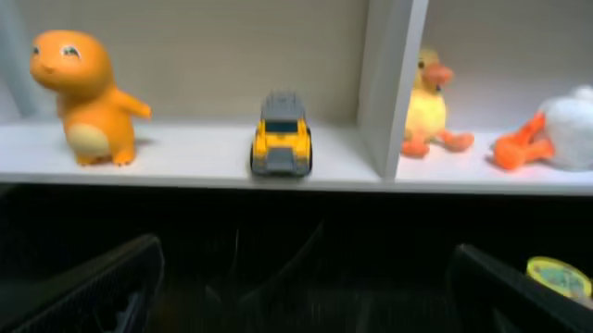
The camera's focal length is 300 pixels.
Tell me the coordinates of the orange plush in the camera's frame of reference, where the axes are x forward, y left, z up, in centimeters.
[26.7, 19.7, 9.3]
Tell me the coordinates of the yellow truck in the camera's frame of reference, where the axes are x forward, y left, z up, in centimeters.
[28.8, 0.6, 2.0]
